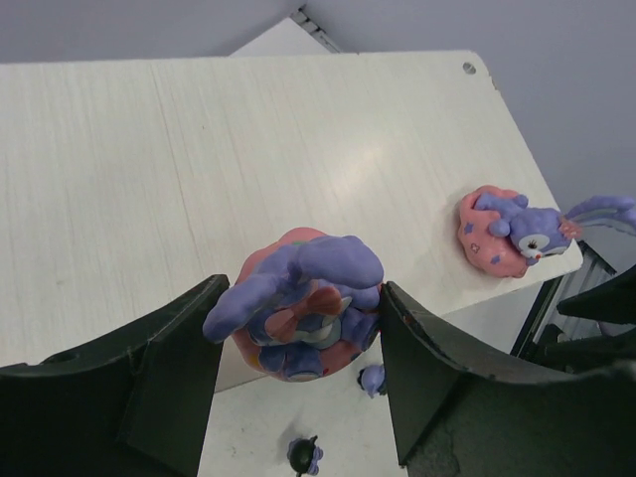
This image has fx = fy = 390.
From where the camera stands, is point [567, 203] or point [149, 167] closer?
point [149, 167]
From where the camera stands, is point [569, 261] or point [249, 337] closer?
point [249, 337]
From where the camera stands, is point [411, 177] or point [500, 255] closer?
point [500, 255]
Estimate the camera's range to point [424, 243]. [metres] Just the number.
0.246
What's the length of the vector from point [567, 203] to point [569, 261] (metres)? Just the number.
0.552
